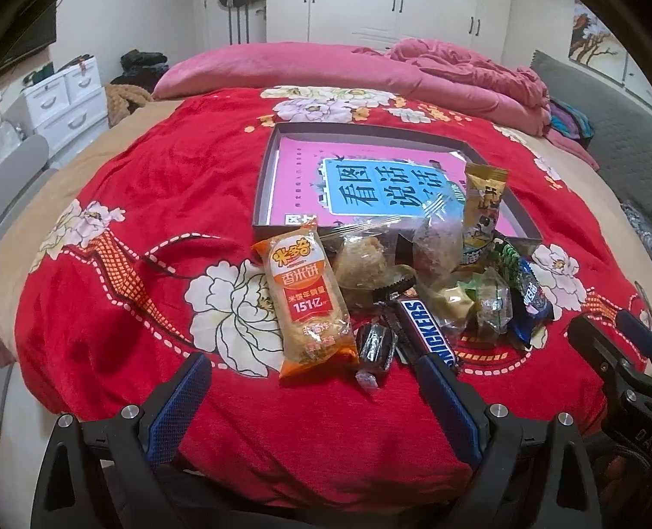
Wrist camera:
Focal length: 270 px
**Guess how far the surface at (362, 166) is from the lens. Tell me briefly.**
The z-distance from the camera to the surface at (362, 166) is 325 millimetres.

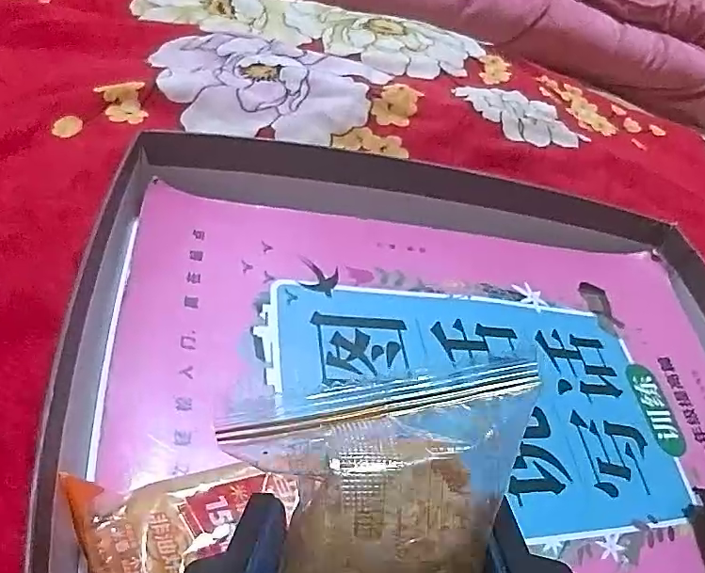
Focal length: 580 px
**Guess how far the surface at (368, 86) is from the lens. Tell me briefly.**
The z-distance from the camera to the surface at (368, 86) is 361 millimetres.

